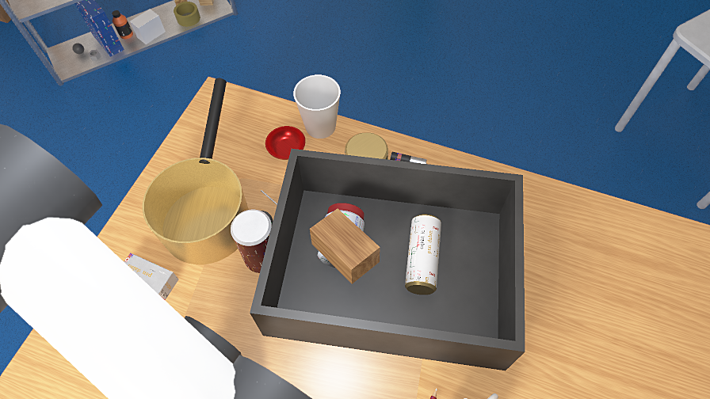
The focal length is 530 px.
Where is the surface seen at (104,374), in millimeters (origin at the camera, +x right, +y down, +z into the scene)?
(-166, 117, 354)

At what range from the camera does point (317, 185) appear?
100.5cm

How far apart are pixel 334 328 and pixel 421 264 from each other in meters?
0.193

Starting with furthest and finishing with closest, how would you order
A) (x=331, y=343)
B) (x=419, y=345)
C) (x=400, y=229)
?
(x=400, y=229) > (x=331, y=343) > (x=419, y=345)

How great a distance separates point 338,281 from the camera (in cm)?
93.4

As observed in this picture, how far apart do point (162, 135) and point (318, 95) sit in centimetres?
110.1

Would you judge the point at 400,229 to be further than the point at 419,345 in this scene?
Yes

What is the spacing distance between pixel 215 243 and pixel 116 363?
0.557 m

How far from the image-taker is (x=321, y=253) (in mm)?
902

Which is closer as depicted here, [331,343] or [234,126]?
[331,343]

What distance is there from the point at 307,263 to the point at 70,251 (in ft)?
1.972

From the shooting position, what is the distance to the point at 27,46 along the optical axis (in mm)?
2215

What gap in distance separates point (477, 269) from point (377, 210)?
0.212 meters

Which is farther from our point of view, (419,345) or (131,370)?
(419,345)

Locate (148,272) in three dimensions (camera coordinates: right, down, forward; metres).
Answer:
(-0.353, 0.125, 0.912)

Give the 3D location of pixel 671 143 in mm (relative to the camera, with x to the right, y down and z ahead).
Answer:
(1144, -202, 1925)

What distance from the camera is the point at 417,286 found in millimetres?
886

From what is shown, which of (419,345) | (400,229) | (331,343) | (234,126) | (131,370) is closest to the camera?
(131,370)

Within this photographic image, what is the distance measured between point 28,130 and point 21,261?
1945 mm

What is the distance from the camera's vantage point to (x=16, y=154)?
1.189 feet

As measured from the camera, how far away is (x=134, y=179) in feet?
6.163

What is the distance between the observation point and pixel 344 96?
2057 millimetres

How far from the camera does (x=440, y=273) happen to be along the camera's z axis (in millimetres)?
939
